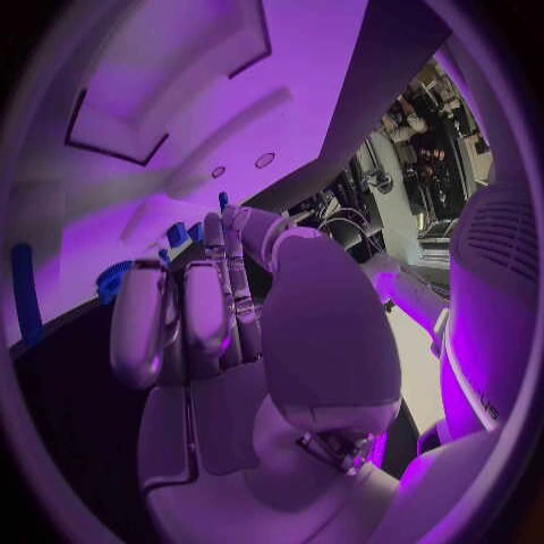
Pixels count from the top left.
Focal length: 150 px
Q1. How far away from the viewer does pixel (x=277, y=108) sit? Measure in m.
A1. 0.087

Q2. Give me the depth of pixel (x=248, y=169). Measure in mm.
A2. 149

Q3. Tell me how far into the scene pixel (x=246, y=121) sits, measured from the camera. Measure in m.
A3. 0.085

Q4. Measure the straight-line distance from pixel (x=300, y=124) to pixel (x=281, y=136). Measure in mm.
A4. 21

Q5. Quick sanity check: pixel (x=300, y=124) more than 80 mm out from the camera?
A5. yes

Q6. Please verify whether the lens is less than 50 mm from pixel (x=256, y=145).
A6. no

